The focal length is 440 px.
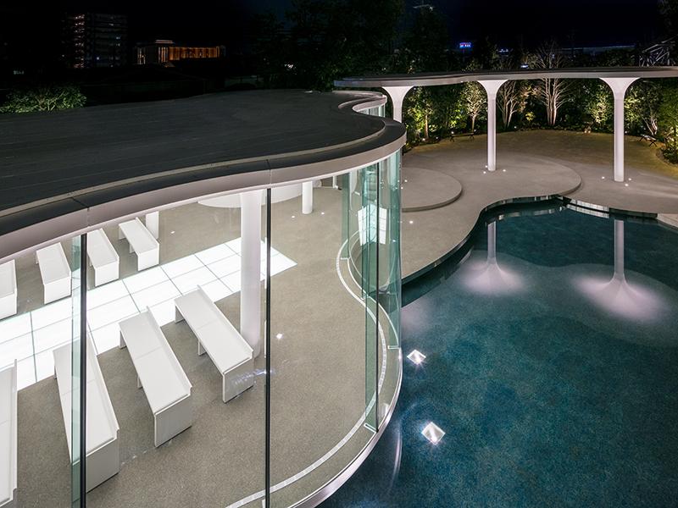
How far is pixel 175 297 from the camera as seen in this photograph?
10.3 feet

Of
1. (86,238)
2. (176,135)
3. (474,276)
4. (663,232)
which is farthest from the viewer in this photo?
(663,232)

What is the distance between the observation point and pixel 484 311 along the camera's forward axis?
5.98m

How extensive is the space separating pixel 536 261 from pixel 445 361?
3614 mm

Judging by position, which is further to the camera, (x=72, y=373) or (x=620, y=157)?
(x=620, y=157)

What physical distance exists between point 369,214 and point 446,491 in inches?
89.5

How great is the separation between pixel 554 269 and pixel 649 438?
3.89 metres

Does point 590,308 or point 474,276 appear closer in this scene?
point 590,308

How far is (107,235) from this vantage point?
238 cm

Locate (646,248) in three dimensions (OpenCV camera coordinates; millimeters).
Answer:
(5550, -99, 7821)

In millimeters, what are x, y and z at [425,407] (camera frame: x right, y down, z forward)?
(832, 1470, 4209)

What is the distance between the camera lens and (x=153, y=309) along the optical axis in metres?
2.96

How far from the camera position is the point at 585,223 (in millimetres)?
9238

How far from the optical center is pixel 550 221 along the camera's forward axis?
9471 millimetres

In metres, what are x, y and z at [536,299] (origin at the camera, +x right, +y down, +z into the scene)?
(2.83, 0.65, 6.24)

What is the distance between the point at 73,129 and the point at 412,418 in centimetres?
395

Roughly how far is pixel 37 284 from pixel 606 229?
31.7ft

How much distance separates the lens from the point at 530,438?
147 inches

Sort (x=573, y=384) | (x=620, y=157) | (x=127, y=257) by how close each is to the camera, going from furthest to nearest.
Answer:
1. (x=620, y=157)
2. (x=573, y=384)
3. (x=127, y=257)

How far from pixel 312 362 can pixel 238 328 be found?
838 millimetres

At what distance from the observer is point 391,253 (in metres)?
4.39

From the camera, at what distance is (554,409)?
4.07 m
